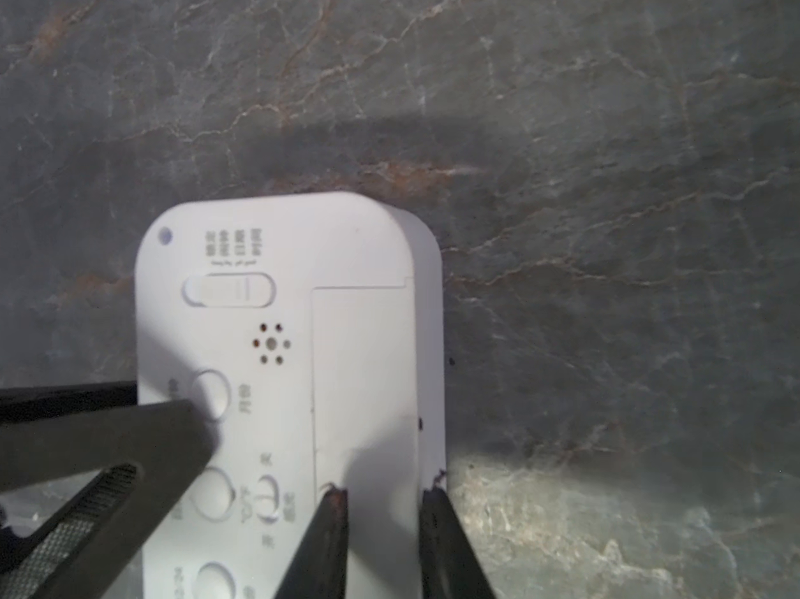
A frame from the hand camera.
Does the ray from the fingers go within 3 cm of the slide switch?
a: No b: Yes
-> a: No
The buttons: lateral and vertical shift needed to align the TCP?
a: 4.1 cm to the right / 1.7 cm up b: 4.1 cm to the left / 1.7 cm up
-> b: 4.1 cm to the left / 1.7 cm up
